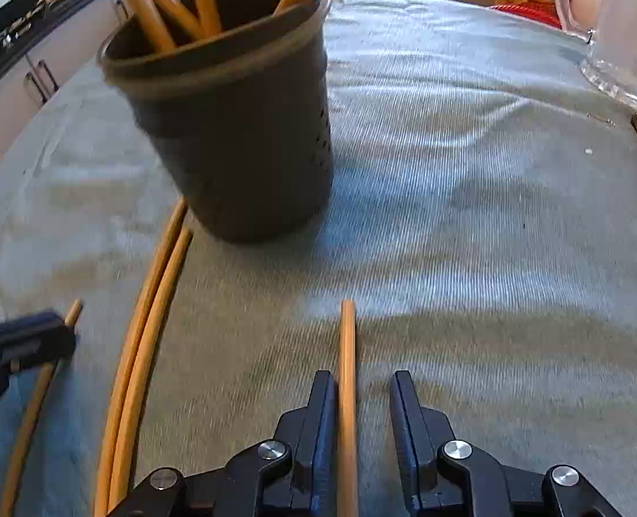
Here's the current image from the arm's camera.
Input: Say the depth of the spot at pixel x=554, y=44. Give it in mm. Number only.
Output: 255
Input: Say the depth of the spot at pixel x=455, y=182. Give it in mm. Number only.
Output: 167
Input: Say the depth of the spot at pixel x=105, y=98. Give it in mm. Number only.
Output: 278
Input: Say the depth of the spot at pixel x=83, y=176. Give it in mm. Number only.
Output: 216
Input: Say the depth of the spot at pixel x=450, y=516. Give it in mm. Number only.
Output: 56
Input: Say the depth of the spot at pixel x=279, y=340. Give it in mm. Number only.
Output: 137
